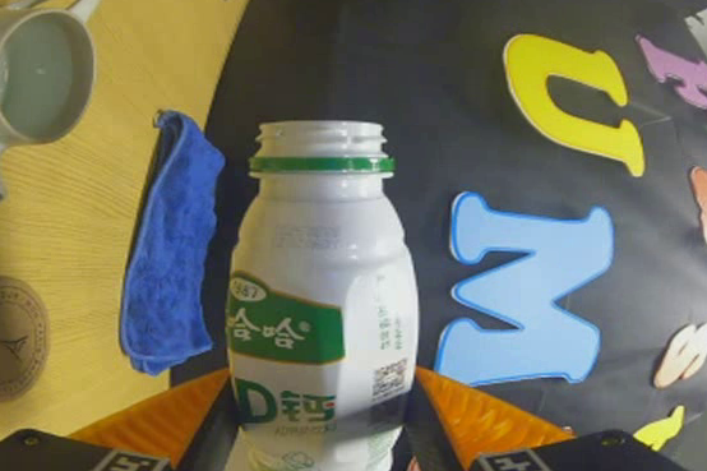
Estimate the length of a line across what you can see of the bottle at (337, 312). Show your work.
Physical size ≈ 5.4 cm
Edge pixels: (226, 312), (417, 312)
Size in pixels = 417 − 226 = 191 px
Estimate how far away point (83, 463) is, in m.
0.07
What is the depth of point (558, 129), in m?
0.56
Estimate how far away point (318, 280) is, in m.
0.10
